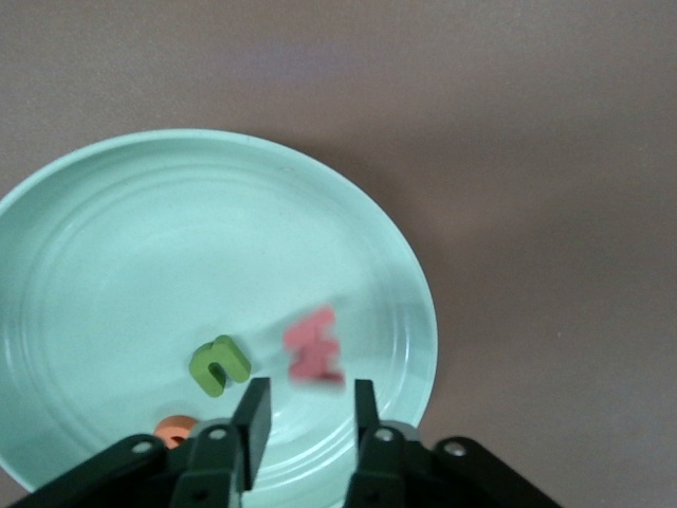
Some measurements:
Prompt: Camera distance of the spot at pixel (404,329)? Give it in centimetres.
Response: 18.6 cm

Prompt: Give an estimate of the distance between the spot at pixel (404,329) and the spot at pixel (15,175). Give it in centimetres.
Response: 17.6 cm

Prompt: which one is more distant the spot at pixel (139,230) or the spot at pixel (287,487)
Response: the spot at pixel (287,487)

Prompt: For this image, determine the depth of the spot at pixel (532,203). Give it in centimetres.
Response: 19.0 cm

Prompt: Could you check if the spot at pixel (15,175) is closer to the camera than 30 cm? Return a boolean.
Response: true

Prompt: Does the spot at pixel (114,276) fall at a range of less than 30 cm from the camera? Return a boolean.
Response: true

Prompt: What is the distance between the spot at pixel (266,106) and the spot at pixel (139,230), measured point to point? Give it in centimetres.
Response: 7.4 cm

